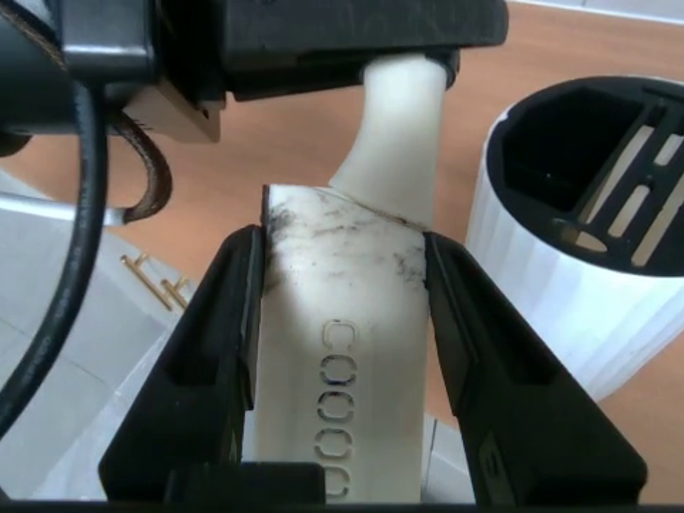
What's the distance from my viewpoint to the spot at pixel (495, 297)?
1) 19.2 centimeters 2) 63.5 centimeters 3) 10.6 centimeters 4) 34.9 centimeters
3
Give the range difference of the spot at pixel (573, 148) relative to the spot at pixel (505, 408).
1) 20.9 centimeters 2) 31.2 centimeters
1
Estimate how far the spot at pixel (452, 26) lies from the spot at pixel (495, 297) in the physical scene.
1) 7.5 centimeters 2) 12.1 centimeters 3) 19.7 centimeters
1
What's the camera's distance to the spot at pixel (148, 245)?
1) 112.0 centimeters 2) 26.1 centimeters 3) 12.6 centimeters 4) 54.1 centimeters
4
